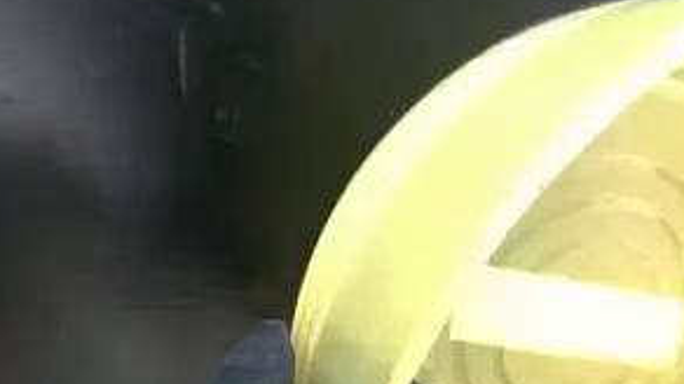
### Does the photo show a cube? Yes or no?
no

